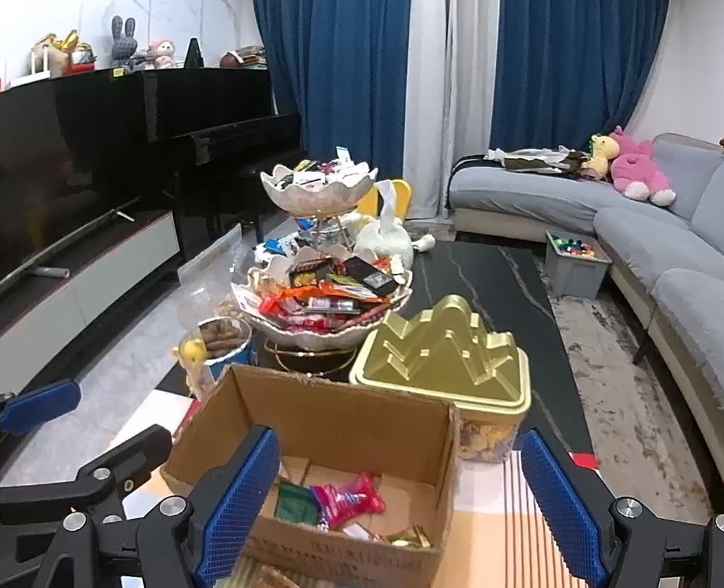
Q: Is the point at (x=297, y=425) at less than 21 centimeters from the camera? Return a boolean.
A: false
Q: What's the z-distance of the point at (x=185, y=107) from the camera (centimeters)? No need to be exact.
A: 175 centimeters or so.
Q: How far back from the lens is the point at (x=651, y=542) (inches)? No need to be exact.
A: About 2 inches.
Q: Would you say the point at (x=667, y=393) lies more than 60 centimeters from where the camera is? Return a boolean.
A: true
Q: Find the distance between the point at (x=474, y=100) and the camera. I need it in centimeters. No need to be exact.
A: Somewhere near 225 centimeters.
